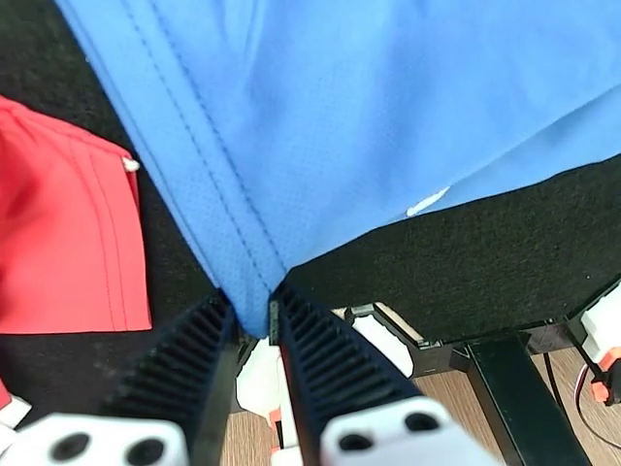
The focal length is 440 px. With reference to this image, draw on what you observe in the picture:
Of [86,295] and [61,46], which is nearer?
[61,46]

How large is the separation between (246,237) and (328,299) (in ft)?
0.398

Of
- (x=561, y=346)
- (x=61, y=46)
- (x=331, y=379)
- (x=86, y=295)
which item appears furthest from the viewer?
(x=561, y=346)

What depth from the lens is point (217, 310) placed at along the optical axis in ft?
0.388

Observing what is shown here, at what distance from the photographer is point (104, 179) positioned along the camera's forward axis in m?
0.164

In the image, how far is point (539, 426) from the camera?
24.4 centimetres

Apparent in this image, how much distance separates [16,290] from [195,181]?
0.137 m

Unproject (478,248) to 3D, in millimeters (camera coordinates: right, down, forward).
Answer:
(89, 11, 221)

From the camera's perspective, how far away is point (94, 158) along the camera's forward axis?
15.8 centimetres

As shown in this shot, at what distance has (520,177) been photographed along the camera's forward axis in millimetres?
192

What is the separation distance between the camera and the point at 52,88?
0.485ft

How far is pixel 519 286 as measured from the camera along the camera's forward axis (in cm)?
24.7

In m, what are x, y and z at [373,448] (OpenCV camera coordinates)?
(0.012, 0.036, 0.073)

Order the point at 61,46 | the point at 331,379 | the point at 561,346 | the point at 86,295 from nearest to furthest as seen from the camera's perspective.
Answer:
1. the point at 331,379
2. the point at 61,46
3. the point at 86,295
4. the point at 561,346

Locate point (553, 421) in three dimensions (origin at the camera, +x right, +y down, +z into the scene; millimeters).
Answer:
(141, 109, 246)

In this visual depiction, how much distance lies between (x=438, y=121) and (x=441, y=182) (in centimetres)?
2.3

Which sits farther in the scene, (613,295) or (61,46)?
(613,295)

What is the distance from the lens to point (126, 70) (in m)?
0.117

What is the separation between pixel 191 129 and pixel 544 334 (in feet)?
0.884

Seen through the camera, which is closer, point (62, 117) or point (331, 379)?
point (331, 379)

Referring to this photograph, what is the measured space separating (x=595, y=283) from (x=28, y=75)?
0.292 meters

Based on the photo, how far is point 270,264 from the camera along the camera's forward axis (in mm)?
126
